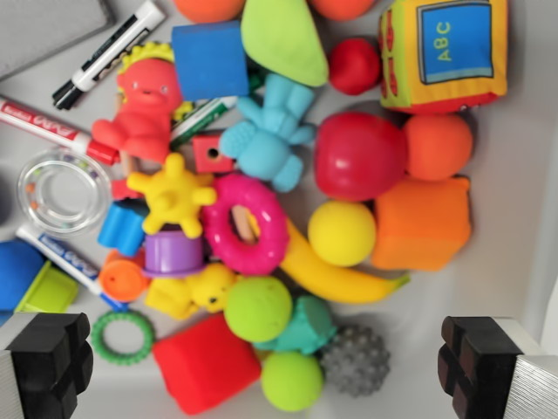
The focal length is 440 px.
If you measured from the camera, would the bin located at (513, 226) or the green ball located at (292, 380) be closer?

Closer: the bin

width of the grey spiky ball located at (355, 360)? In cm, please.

About 6.1 cm across.

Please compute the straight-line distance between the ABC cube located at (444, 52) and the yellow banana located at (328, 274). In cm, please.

approx 20.8 cm

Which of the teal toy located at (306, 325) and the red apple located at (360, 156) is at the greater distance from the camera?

That would be the teal toy.

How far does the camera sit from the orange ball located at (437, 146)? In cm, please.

I'd estimate 36.0 cm.

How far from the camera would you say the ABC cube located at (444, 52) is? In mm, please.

318 mm, roughly.

